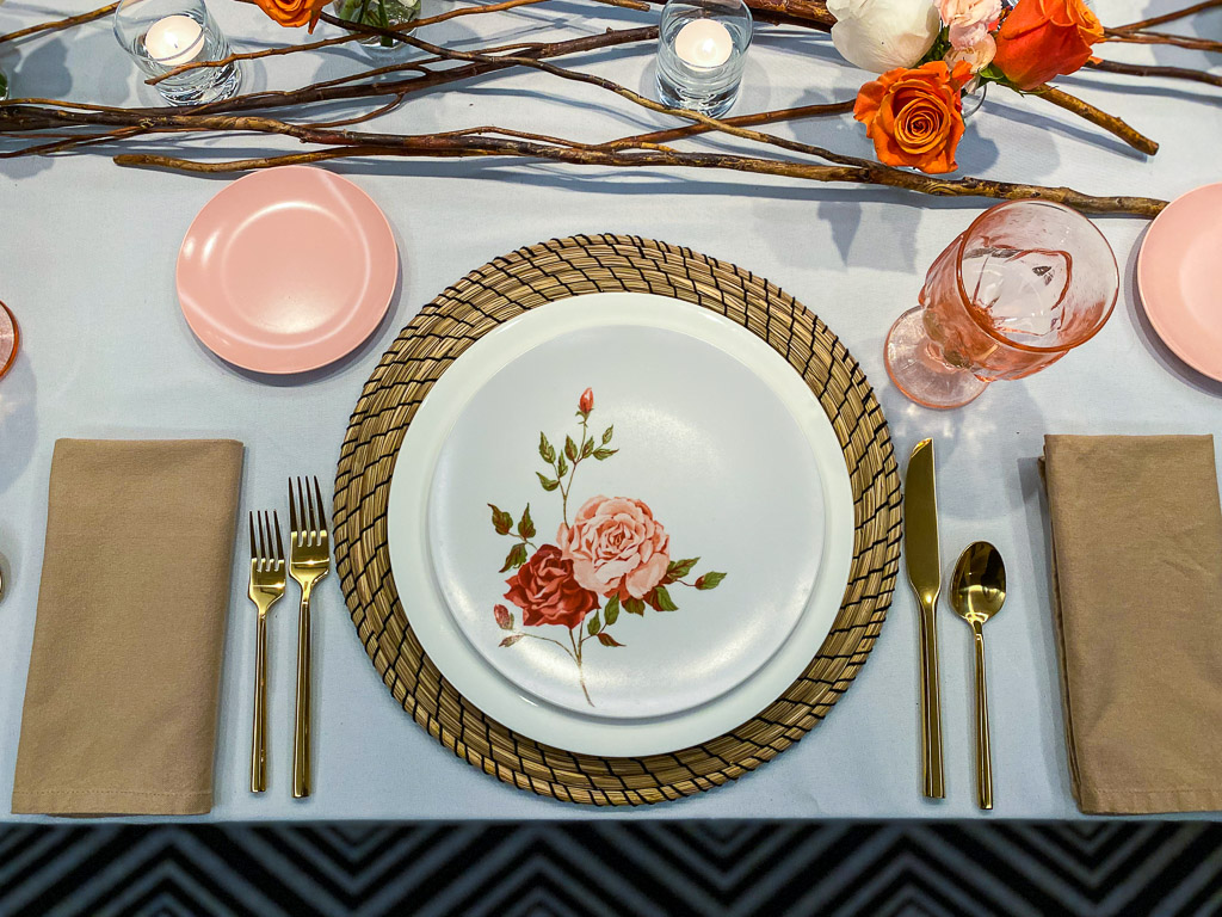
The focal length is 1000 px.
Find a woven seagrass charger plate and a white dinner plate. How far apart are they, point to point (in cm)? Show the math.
Woven seagrass charger plate: pixel (446, 348), depth ~ 63.8 cm
White dinner plate: pixel (622, 524), depth ~ 60.5 cm
Offset across the image ~ 15.7 cm
Depth offset = 63.8 - 60.5 = 3.3 cm
Straight-line distance = sqrt(offset across the image**2 + depth offset**2) = sqrt(15.7**2 + 3.3**2) = 16.0 cm
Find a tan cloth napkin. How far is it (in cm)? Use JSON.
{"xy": [130, 629], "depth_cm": 61.8}
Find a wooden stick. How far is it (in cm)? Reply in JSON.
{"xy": [687, 159], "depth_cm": 65.9}
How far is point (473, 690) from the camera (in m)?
0.590
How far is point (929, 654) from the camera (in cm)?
62.0
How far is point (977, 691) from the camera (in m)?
0.619
